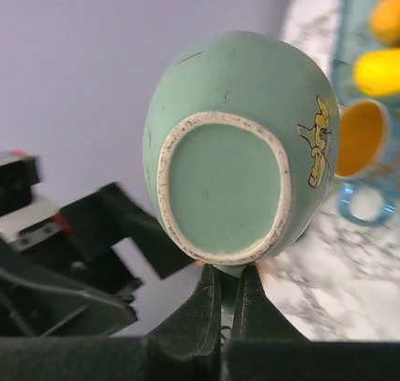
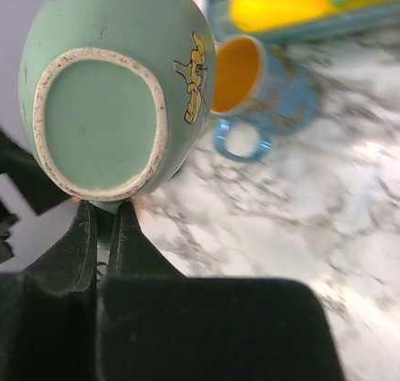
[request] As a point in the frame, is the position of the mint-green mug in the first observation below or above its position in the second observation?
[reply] Below.
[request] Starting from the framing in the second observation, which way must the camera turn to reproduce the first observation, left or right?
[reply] Left.
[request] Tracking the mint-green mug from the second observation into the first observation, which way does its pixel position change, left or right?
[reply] Right.
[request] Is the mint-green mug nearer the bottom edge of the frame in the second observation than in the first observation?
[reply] No.
